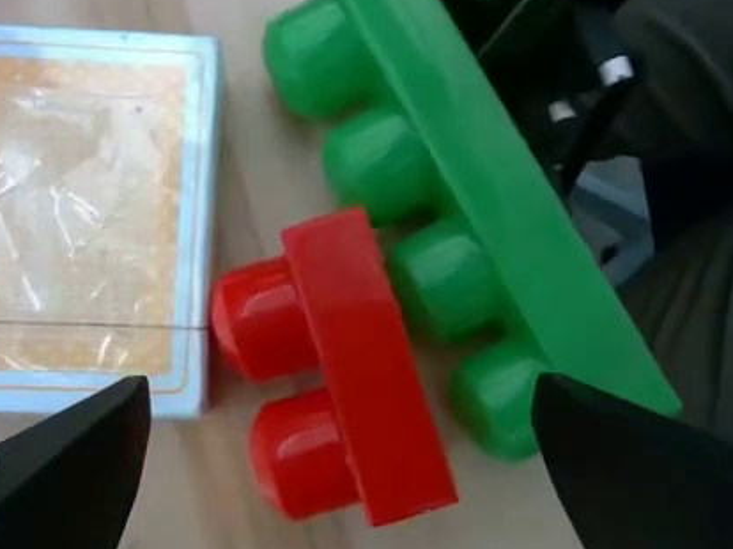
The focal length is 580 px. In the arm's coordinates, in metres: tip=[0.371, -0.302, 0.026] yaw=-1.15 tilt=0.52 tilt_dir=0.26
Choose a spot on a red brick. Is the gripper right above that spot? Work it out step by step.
Red brick: at (331, 372)
Where the gripper would land: (341, 397)
Error right in the picture ≈ -0.002 m
Error up in the picture ≈ 0.005 m
Picture right, in the arm's axes = (cos(yaw), sin(yaw)) = (cos(-1.15), sin(-1.15)) = (0.408, -0.913)
Picture up, in the arm's axes = (-sin(yaw), cos(yaw)) = (0.913, 0.408)
Move = error right * picture right + error up * picture up = -0.002 * (0.408, -0.913) + 0.005 * (0.913, 0.408) = (0.004, 0.004) m
Target = tip + move = (0.371, -0.302) + (0.004, 0.004) = (0.375, -0.298) m
Distance to move = sqrt(0.004^2 + 0.004^2) = 0.006 m
Lined up (within 0.02 m)? 0.006 < 0.02, so yes
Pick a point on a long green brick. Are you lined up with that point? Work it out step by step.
Long green brick: at (475, 197)
Where the gripper would land: (341, 397)
Error right in the picture ≈ 0.029 m
Error up in the picture ≈ 0.043 m
Picture right, in the arm's axes = (cos(yaw), sin(yaw)) = (cos(-1.15), sin(-1.15)) = (0.408, -0.913)
Picture up, in the arm's axes = (-sin(yaw), cos(yaw)) = (0.913, 0.408)
Move = error right * picture right + error up * picture up = 0.029 * (0.408, -0.913) + 0.043 * (0.913, 0.408) = (0.051, -0.009) m
Target = tip + move = (0.371, -0.302) + (0.051, -0.009) = (0.422, -0.311) m
Distance to move = sqrt(0.051^2 + (-0.009)^2) = 0.052 m
Lined up (within 0.02 m)? 0.052 >= 0.02, so no
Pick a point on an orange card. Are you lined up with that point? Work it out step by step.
Orange card: at (59, 213)
Where the gripper would land: (341, 397)
Error right in the picture ≈ -0.063 m
Error up in the picture ≈ 0.041 m
Picture right, in the arm's axes = (cos(yaw), sin(yaw)) = (cos(-1.15), sin(-1.15)) = (0.408, -0.913)
Picture up, in the arm's axes = (-sin(yaw), cos(yaw)) = (0.913, 0.408)
Move = error right * picture right + error up * picture up = -0.063 * (0.408, -0.913) + 0.041 * (0.913, 0.408) = (0.012, 0.074) m
Target = tip + move = (0.371, -0.302) + (0.012, 0.074) = (0.383, -0.228) m
Distance to move = sqrt(0.012^2 + 0.074^2) = 0.075 m
Lined up (within 0.02 m)? 0.075 >= 0.02, so no
